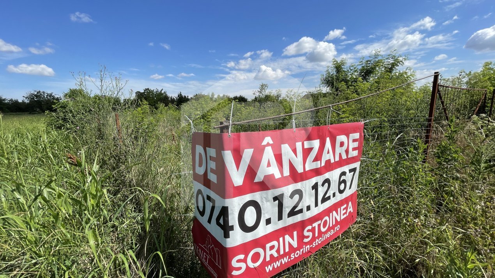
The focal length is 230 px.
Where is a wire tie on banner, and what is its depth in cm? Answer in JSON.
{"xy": [230, 118], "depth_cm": 114.3}
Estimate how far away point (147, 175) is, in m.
2.276
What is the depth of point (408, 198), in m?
1.999
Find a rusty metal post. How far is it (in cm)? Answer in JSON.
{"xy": [431, 113], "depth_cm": 249.5}
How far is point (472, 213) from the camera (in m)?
1.710
